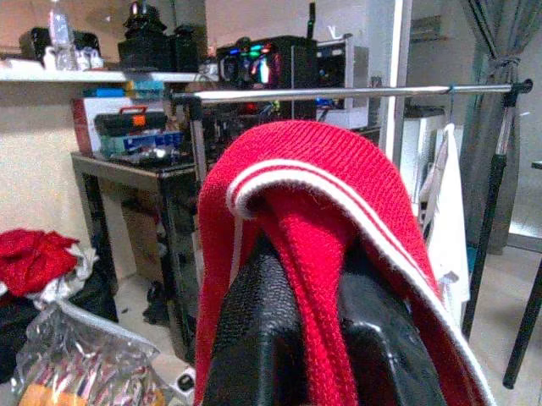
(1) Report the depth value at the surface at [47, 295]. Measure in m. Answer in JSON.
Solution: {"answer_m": 1.173}
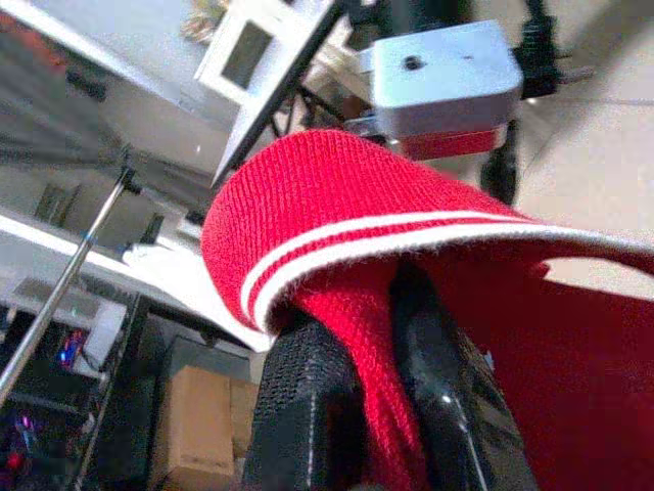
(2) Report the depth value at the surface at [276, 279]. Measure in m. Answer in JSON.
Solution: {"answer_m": 0.065}
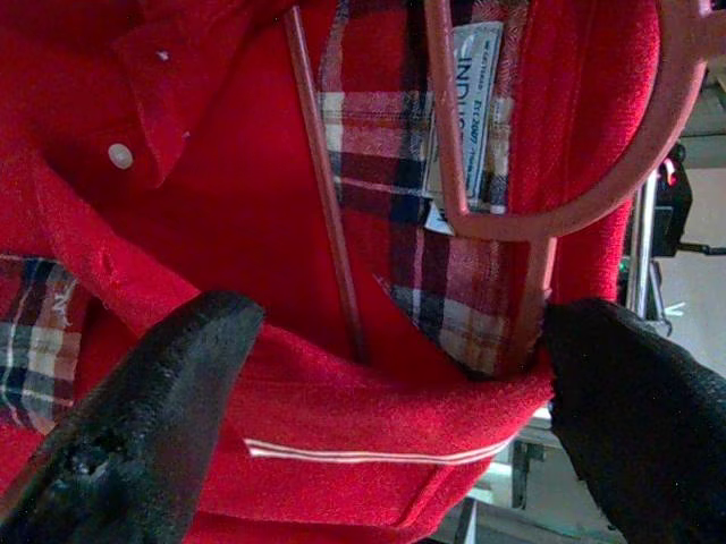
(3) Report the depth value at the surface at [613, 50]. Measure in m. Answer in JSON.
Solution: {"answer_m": 0.093}
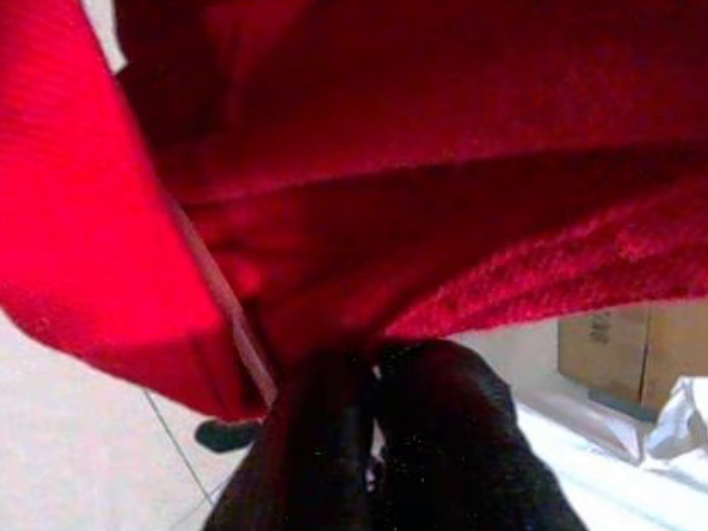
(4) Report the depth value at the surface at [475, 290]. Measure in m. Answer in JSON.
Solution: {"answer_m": 0.078}
